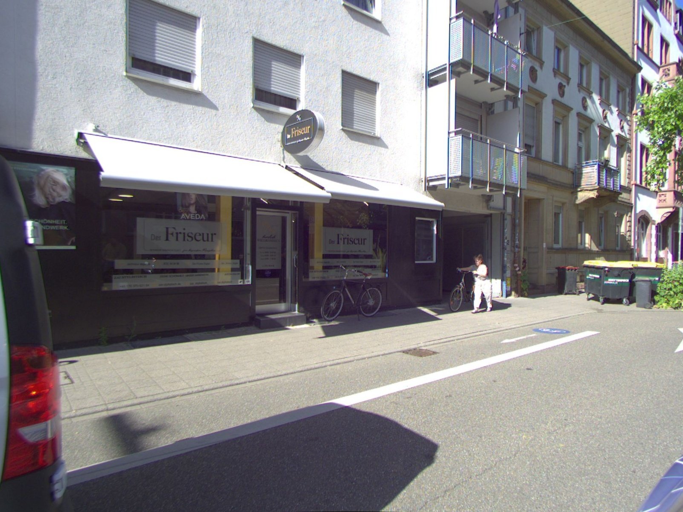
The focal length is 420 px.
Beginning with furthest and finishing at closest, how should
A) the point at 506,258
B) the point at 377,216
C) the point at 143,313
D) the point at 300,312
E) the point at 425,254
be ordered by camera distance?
the point at 506,258 > the point at 425,254 > the point at 377,216 > the point at 300,312 > the point at 143,313

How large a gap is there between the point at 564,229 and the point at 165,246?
15753 millimetres

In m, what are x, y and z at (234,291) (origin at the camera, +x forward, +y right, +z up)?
(8.12, -2.03, -0.66)

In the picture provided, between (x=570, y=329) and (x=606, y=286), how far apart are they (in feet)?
19.1

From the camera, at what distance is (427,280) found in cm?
1170

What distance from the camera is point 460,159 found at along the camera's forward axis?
1045 cm

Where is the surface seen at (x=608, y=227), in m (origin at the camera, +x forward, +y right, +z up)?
(20.07, 12.79, 1.33)

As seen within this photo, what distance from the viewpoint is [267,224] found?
896cm

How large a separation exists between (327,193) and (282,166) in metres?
1.94

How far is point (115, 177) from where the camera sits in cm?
514

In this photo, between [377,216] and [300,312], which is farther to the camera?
[377,216]

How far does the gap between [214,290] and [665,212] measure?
1075 inches

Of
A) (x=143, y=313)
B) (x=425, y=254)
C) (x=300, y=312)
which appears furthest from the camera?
(x=425, y=254)

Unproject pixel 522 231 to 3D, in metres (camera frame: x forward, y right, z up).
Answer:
(14.75, 6.35, 0.84)

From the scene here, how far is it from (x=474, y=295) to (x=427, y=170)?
3502 mm

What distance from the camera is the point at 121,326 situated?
6847 mm

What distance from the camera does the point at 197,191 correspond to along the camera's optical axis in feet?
19.0

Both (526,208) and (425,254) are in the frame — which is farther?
(526,208)

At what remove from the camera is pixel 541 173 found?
15.4 meters

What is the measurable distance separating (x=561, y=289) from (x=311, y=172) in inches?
484

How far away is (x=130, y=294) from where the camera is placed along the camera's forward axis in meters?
6.96

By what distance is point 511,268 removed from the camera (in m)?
14.4

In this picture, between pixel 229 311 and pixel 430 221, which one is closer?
pixel 229 311
